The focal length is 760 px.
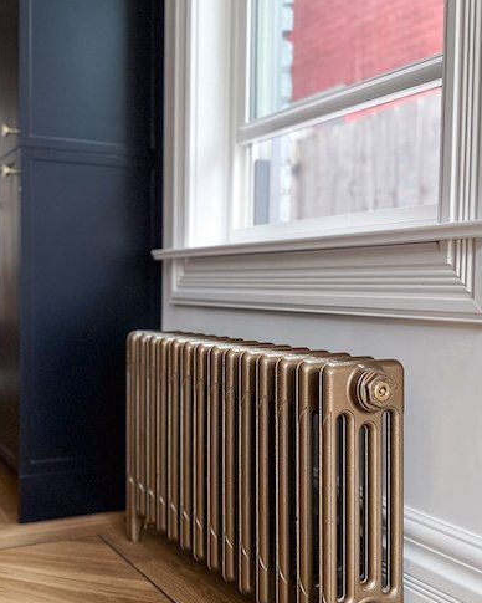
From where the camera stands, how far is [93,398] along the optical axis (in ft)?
7.67

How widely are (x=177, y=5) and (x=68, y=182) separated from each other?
622mm

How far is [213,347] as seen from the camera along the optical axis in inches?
64.4

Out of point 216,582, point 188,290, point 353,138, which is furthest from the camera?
point 353,138

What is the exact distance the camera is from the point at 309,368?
4.28 ft

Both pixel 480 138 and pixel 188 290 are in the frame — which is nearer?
pixel 480 138

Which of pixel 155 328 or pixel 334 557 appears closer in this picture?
pixel 334 557

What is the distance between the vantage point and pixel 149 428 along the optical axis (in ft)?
6.36

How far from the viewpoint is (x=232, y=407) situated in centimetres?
154

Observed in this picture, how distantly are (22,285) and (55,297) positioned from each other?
104 millimetres

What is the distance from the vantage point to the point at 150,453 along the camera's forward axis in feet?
6.37

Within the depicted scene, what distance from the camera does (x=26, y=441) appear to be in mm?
2241

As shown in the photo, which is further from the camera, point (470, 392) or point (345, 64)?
point (345, 64)

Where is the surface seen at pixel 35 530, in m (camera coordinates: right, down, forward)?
(-0.59, 0.66, 2.20)

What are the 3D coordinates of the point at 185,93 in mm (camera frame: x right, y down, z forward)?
(-163, -613, 2219)

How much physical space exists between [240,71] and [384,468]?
4.34 ft

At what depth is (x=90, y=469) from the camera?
2.32 metres

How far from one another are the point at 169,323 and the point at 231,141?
0.60m

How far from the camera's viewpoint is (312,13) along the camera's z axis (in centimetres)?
528

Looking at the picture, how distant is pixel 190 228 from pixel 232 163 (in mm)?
237

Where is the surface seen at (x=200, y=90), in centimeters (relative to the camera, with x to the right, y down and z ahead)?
(-12, -62, 221)

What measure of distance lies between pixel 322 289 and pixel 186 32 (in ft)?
3.30

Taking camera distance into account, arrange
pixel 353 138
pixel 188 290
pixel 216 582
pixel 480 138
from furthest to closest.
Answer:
pixel 353 138 → pixel 188 290 → pixel 216 582 → pixel 480 138
